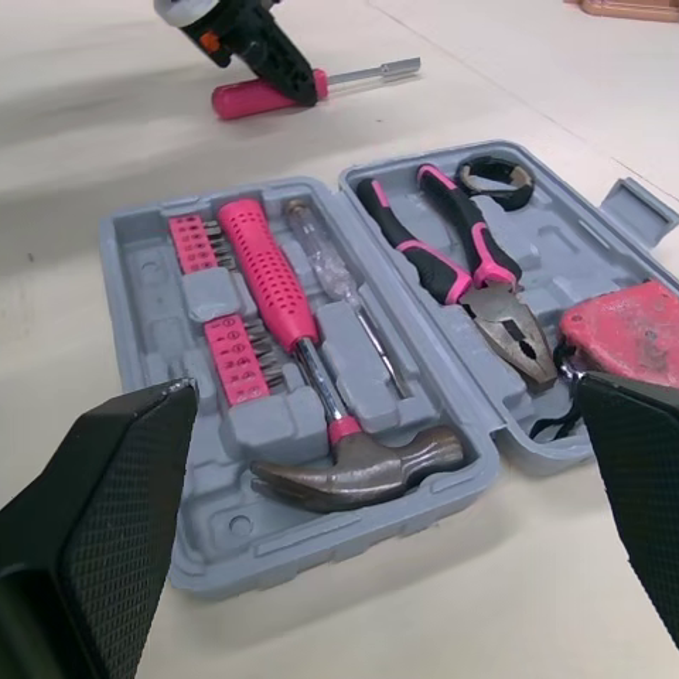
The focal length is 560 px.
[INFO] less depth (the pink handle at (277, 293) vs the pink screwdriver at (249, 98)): pink handle
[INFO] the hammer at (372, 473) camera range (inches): 7.7
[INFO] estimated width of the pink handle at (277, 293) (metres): 0.022
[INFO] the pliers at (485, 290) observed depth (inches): 10.1
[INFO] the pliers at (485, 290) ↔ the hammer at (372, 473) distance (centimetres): 10.9
